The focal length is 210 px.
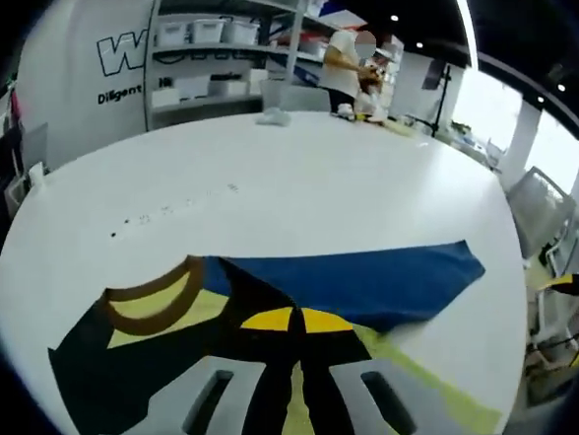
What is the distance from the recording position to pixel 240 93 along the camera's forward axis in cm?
187.2

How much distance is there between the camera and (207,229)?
277 mm

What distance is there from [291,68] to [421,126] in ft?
4.90

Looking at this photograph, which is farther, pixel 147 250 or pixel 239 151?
pixel 239 151

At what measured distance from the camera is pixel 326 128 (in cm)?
79.4

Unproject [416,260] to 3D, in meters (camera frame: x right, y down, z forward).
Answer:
(0.184, 0.065, 0.262)

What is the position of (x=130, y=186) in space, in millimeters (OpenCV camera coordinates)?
(-331, -61, 339)

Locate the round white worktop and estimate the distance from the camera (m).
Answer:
(306, 190), 0.385 m

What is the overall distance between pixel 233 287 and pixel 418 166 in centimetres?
68.6

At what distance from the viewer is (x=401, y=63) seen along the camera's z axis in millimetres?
3601

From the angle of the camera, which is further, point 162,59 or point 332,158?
point 162,59

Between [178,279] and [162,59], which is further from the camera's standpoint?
[162,59]

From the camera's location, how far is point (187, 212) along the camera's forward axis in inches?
11.79

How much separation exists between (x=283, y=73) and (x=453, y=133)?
263.1cm

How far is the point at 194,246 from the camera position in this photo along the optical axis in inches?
9.87

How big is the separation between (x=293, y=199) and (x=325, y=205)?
55 millimetres

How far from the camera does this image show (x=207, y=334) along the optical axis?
0.16m

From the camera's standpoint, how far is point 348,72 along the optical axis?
4.019ft
